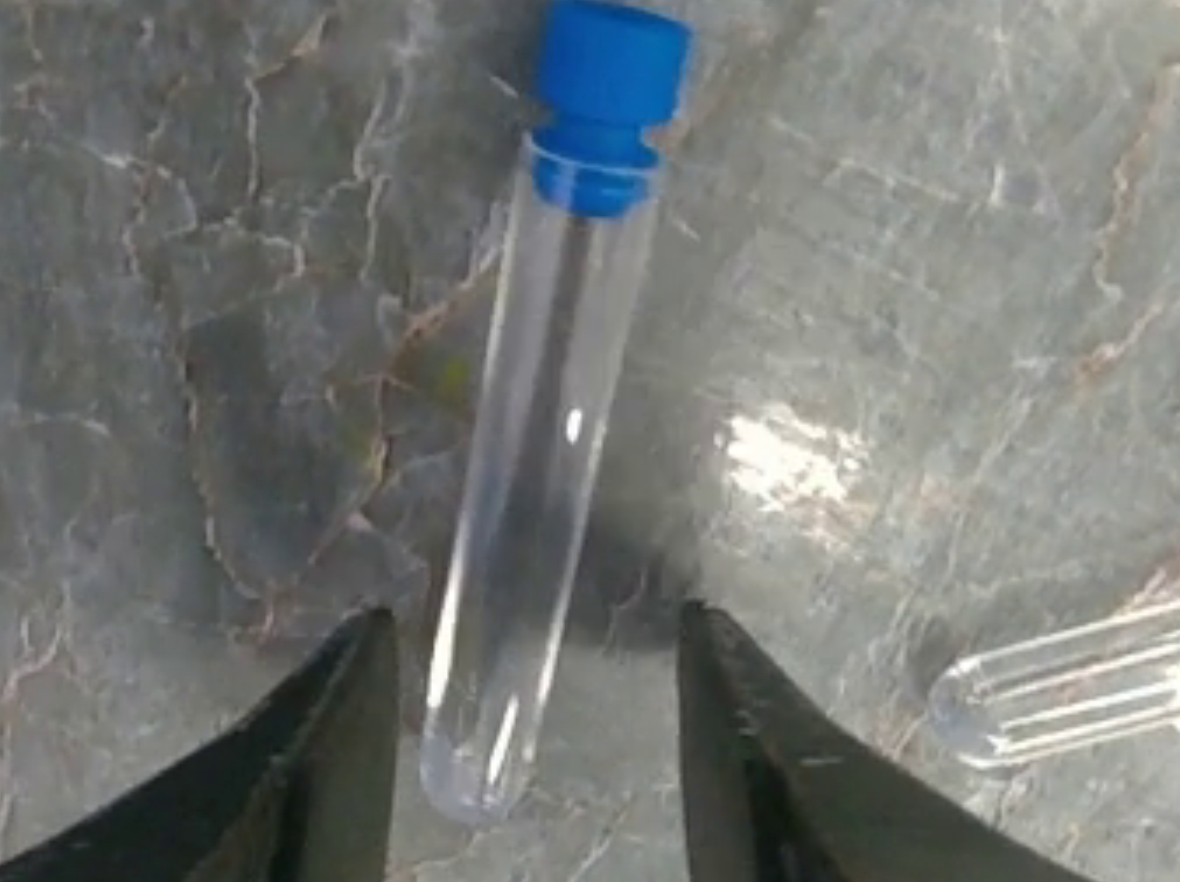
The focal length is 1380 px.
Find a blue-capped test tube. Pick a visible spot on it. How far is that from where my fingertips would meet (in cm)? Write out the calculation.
Where the fingertips would meet: pixel (536, 631), depth ≈ 14.9 cm
Blue-capped test tube: pixel (614, 61), depth ≈ 11.6 cm
Ahead = object depth - fingertip depth = 11.6 - 14.9 = -3.3 cm
Right of the fingertips ≈ 0.7 cm
Down from the fingertips ≈ -5.2 cm
Distance = √(ahead² + right² + down²) = √((-3.3)² + 0.7² + (-5.2)²) = 6.2 cm
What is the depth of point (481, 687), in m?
0.156
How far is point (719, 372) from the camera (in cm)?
14.0
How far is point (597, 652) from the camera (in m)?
0.154
